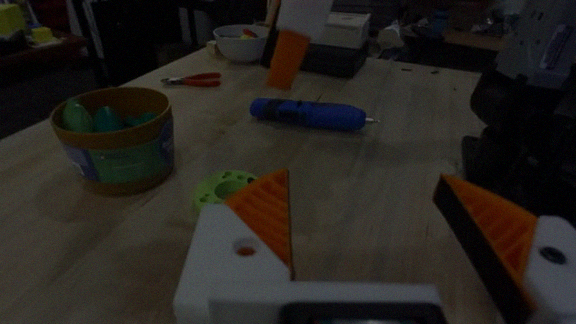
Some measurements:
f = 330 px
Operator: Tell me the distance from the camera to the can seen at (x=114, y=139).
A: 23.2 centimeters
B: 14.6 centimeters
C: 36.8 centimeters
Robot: C
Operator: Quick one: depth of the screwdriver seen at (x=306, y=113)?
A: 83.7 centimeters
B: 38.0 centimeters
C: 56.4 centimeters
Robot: C
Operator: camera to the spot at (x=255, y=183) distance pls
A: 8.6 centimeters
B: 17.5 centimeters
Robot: B
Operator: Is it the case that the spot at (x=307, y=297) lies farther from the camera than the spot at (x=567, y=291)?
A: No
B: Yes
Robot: A
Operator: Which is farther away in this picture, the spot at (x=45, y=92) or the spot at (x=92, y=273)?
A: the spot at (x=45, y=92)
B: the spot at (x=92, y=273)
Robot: A
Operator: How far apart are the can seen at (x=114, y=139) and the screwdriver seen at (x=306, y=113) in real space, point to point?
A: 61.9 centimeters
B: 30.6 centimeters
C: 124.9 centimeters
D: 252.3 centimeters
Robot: B
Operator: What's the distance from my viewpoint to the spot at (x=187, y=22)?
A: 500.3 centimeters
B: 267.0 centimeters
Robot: B
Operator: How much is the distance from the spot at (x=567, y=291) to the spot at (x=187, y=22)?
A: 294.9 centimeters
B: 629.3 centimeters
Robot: A
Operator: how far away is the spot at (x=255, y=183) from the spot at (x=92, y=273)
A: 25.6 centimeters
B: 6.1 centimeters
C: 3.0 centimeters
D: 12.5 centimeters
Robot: A
